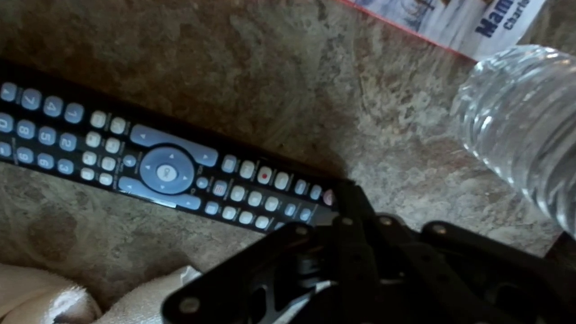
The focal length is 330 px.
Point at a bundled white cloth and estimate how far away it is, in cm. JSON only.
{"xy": [42, 299], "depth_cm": 17.6}
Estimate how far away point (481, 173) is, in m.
0.217
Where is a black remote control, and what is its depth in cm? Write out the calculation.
Pixel: (81, 136)
Opposite edges: (145, 200), (171, 118)
Apparent span = sqrt((171 - 145)^2 + (200 - 118)^2) = 86 px
Physical span: about 4.2 cm
Depth = focal length * physical span / apparent span = 330 * 4.2 / 86 = 16.1 cm
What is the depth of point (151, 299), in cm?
20.7
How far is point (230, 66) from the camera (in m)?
0.168
